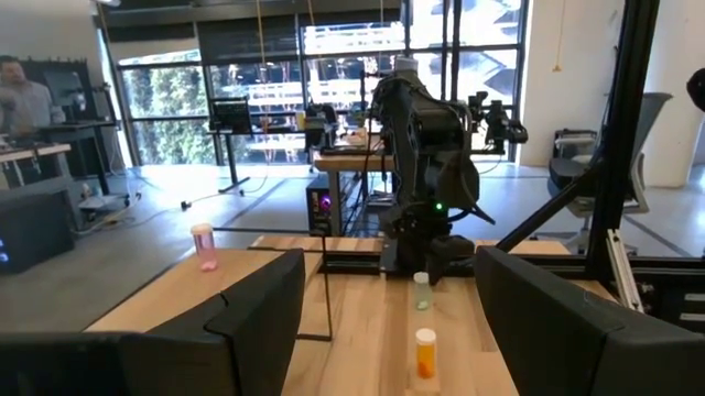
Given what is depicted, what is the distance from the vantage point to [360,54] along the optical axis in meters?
4.46

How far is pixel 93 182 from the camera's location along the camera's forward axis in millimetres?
3749

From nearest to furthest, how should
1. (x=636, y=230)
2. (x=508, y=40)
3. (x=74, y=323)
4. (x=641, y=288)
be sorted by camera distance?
(x=641, y=288) < (x=74, y=323) < (x=636, y=230) < (x=508, y=40)

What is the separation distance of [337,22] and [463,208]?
14.727ft

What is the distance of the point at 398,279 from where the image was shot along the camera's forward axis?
0.73 m

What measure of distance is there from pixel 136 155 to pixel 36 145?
6.432 ft

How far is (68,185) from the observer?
10.388ft

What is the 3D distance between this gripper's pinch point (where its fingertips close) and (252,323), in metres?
0.05

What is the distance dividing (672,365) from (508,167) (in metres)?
5.51

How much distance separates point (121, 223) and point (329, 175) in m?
2.62

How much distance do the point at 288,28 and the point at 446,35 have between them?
199.2 cm

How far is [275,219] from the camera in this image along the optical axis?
3.42m

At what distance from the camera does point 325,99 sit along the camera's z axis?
4.64m

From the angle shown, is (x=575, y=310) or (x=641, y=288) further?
(x=641, y=288)

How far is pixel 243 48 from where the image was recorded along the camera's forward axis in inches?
178.84

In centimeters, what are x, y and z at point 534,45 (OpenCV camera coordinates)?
(217.1, -189.7, 429.9)

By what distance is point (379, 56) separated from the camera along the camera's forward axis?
176.25 inches

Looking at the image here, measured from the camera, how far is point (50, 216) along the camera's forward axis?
283.0 centimetres

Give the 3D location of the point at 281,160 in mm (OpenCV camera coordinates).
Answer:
(-1010, -559, 4822)

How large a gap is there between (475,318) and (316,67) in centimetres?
445.0

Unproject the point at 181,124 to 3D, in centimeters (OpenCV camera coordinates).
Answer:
(-238.8, -104.6, 484.0)

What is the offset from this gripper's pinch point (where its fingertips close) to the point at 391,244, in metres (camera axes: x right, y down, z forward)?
(0.072, 0.082, 0.721)

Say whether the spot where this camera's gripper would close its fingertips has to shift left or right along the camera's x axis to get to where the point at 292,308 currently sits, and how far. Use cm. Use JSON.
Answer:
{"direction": "left", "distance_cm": 2.6}

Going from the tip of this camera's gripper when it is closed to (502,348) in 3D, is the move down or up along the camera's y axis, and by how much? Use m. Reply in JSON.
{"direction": "down", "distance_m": 0.018}

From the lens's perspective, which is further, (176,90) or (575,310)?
(176,90)

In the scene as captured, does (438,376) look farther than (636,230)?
No

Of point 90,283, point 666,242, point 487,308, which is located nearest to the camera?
point 487,308
